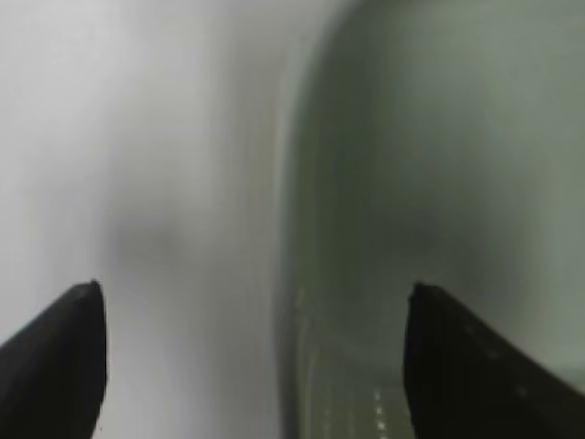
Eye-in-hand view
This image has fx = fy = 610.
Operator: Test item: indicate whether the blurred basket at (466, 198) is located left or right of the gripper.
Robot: right
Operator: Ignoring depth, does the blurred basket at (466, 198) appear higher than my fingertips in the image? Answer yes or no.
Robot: yes
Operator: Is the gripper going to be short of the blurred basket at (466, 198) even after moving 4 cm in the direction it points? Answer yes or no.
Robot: yes
